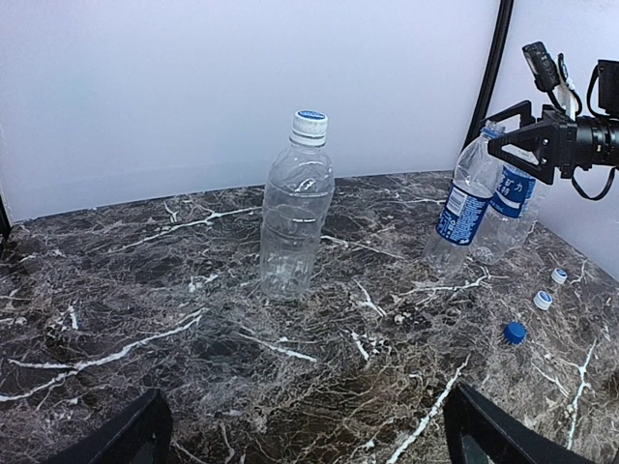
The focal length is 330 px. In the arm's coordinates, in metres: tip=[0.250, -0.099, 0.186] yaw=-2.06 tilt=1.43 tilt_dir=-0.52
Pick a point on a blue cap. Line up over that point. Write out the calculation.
Blue cap: pixel (515, 333)
Spot straight below the gripper: below the picture
Gap right in the picture: about 0.304 m
Gap up in the picture: about 0.184 m
Picture right, in the arm's axes = (cos(yaw), sin(yaw)) = (cos(-2.06), sin(-2.06)) = (-0.470, -0.883)
Picture up, in the arm's axes = (-sin(yaw), cos(yaw)) = (0.883, -0.470)
Move = gap right * picture right + gap up * picture up = 0.304 * (-0.470, -0.883) + 0.184 * (0.883, -0.470) = (0.020, -0.355) m
Target = tip + move = (0.250, -0.099) + (0.020, -0.355) = (0.270, -0.454) m
Length of the move = sqrt(0.020^2 + (-0.355)^2) = 0.356 m
Already lined up (within 0.02 m)? 0.356 >= 0.02, so no
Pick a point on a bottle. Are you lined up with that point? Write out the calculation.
Bottle: pixel (300, 188)
Spot straight below the gripper: below the picture
Gap right in the picture: about 0.001 m
Gap up in the picture: about 0.220 m
Picture right, in the arm's axes = (cos(yaw), sin(yaw)) = (cos(-2.06), sin(-2.06)) = (-0.470, -0.883)
Picture up, in the arm's axes = (-sin(yaw), cos(yaw)) = (0.883, -0.470)
Move = gap right * picture right + gap up * picture up = 0.001 * (-0.470, -0.883) + 0.220 * (0.883, -0.470) = (0.194, -0.104) m
Target = tip + move = (0.250, -0.099) + (0.194, -0.104) = (0.444, -0.203) m
Length of the move = sqrt(0.194^2 + (-0.104)^2) = 0.220 m
Lined up (within 0.02 m)? 0.220 >= 0.02, so no
